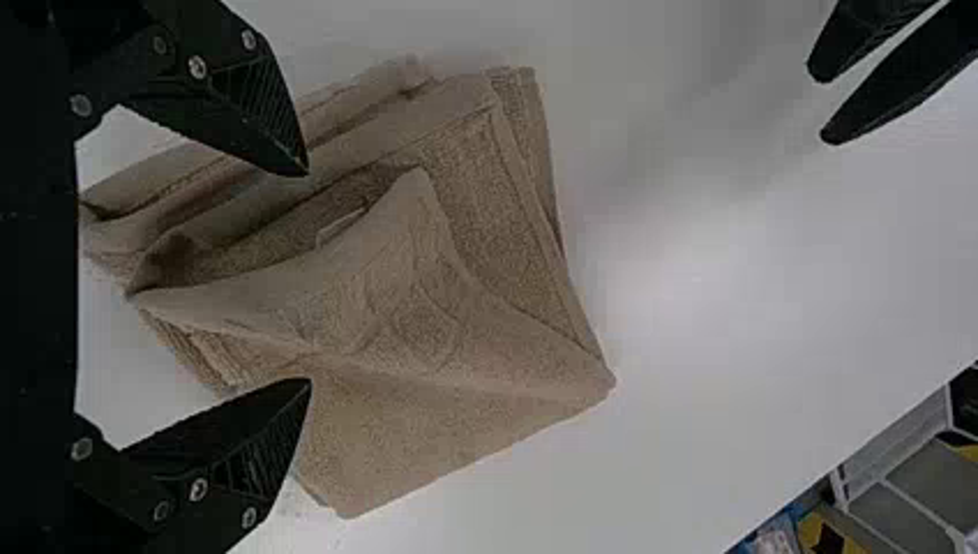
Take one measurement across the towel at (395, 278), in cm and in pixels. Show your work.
True size ≈ 20.1 cm
Edge pixels: (187, 363), (557, 213)
Size in the image = √((557 - 187)² + (363 - 213)²) = 399 px
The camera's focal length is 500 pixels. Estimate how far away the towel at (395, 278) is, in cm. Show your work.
Depth = focal length × true size / size in the image = 500 × 20.1 / 399 = 25.2 cm
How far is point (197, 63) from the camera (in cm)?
12.8
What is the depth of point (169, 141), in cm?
22.0
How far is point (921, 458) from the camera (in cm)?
191.7
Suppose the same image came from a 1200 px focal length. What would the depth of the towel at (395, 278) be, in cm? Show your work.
Depth = focal length × true size / size in the image = 1200 × 20.1 / 399 = 60.5 cm
